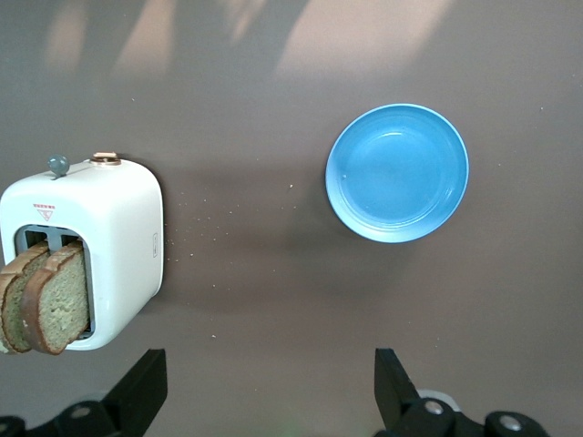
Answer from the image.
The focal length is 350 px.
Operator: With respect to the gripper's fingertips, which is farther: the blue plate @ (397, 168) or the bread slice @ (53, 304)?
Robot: the blue plate
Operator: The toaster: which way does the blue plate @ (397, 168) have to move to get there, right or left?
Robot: left
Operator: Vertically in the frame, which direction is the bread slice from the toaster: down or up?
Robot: down
